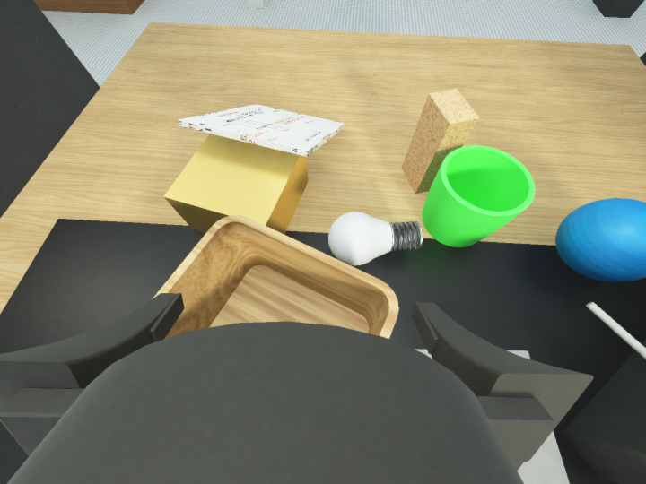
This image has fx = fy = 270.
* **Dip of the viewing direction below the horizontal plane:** 63 degrees
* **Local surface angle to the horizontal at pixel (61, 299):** 0 degrees
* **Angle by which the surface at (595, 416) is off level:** 90 degrees
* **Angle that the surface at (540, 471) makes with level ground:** 0 degrees
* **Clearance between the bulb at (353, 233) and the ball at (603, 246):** 11.9cm
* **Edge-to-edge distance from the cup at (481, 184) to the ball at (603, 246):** 4.5cm
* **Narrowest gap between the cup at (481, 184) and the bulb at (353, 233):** 1.8cm
